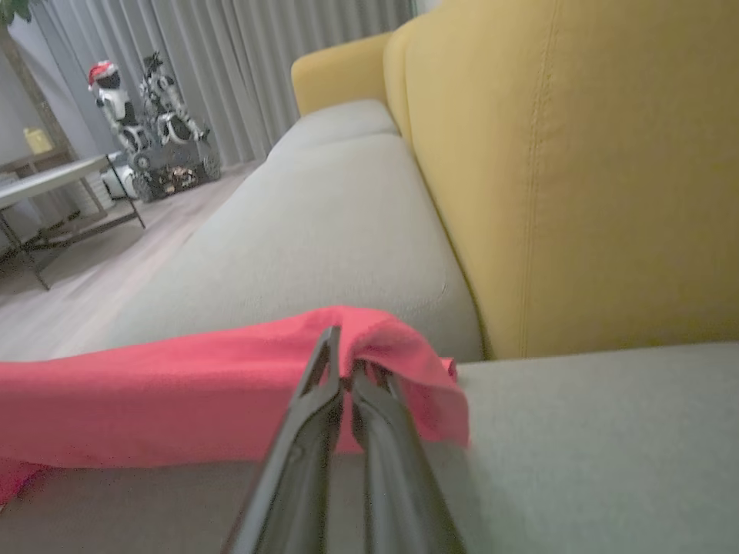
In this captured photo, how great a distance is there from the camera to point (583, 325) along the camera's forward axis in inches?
16.08

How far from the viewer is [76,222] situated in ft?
9.037

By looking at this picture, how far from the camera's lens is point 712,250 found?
0.359 m

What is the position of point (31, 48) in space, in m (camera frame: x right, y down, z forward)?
(-2.655, -1.818, 2.836)

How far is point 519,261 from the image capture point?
15.79 inches

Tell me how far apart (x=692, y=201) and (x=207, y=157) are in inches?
129.13

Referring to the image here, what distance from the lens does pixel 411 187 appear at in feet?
2.779

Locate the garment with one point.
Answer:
(120, 401)

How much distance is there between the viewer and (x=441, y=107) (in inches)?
24.98

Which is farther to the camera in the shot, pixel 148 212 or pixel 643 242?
pixel 148 212

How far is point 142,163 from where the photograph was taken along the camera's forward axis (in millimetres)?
2834

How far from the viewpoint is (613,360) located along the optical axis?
315 millimetres

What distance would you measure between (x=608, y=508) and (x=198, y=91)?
151.81 inches

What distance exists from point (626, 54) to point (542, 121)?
67mm

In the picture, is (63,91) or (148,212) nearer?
(148,212)

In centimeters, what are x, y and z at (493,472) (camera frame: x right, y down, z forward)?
(7.5, 12.0, 22.7)

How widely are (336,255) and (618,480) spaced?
435 mm

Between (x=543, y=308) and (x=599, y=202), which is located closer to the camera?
(x=599, y=202)
